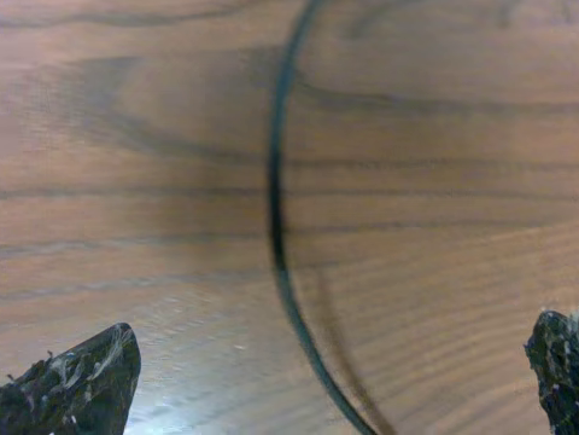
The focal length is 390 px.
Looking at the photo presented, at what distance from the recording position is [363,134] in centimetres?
17.5

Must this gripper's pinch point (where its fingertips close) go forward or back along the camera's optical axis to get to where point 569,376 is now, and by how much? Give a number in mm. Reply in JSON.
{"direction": "back", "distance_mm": 21}

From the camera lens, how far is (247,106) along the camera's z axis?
17.1 centimetres

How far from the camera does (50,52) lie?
0.164m

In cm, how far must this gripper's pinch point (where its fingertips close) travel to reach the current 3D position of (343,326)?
7.7

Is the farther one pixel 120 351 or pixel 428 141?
pixel 428 141

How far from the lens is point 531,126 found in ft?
0.602

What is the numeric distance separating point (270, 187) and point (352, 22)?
0.281 ft

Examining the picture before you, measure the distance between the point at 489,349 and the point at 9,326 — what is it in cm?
20.1

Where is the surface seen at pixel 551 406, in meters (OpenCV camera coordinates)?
(0.057, 0.041, 0.080)

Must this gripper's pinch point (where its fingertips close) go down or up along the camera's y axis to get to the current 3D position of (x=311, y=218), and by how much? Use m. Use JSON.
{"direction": "up", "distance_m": 0.034}

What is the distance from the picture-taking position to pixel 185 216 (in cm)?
16.6

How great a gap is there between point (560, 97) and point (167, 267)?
0.673 feet

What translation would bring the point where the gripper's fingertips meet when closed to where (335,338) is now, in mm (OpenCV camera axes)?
(12, 18, 74)

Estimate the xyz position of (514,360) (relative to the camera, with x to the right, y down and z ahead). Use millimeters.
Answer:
(107, 68, 176)

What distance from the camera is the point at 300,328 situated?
0.550 ft

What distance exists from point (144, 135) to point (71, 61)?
0.041 metres

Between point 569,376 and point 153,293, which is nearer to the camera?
point 569,376

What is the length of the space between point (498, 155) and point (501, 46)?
0.055 m

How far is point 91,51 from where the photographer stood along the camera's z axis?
0.165m

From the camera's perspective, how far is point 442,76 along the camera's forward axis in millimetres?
180

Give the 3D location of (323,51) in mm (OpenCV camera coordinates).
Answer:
(16, -75, 175)

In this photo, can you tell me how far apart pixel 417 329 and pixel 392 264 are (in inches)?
1.25

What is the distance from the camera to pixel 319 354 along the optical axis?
16.7 cm

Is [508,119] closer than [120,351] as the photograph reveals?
No
